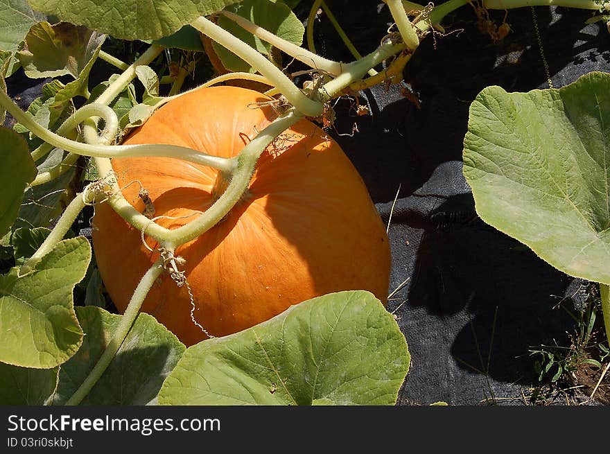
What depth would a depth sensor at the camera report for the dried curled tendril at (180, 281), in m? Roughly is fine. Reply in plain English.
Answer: Estimated at 1.3m.
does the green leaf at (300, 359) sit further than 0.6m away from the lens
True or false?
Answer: True
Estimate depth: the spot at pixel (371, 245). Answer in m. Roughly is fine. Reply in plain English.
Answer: Somewhere near 1.4m.
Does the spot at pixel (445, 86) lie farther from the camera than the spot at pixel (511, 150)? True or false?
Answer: True
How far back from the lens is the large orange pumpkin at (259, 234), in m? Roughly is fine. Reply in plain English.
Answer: About 1.4m.
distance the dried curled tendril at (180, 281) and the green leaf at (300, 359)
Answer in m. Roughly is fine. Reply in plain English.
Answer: I'd say 0.2m.
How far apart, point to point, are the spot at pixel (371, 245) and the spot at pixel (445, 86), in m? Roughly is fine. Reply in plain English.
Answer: Just about 0.5m.
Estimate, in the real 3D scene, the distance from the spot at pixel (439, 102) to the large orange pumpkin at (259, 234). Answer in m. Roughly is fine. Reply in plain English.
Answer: It's about 0.5m.
